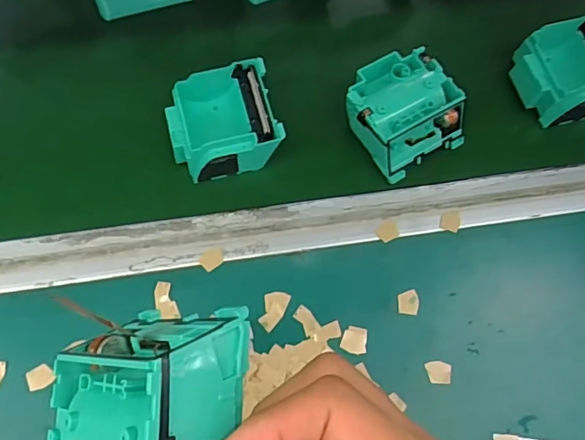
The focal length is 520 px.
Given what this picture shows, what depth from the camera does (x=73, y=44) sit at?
440 mm

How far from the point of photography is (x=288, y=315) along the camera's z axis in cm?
35.8

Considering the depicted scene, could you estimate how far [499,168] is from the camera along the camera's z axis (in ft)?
1.326

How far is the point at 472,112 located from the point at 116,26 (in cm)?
30.4

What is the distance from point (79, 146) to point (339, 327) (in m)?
0.255

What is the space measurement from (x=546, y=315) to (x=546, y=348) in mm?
22

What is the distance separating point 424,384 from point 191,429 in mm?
221

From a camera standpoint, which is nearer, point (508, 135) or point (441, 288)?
point (441, 288)

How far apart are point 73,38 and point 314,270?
285 mm

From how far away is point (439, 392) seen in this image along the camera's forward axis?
0.344 metres

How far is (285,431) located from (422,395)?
0.208m

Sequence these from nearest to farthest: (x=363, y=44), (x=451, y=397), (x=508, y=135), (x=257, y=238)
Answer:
(x=451, y=397) → (x=257, y=238) → (x=508, y=135) → (x=363, y=44)

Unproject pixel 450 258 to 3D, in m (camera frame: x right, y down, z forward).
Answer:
(0.114, 0.028, 0.377)

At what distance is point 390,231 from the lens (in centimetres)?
38.1

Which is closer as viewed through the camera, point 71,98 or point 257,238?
point 257,238

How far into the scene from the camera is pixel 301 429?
0.160m

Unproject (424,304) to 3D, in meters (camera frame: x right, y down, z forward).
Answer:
(0.092, 0.059, 0.363)

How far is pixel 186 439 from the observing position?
162 millimetres

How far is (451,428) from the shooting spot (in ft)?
1.105

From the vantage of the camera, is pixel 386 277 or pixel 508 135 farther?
pixel 508 135

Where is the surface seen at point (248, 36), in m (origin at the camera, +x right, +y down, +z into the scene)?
(-0.038, -0.157, 0.448)

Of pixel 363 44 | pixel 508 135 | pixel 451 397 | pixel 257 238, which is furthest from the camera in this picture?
pixel 363 44

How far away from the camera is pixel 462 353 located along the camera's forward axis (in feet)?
1.154
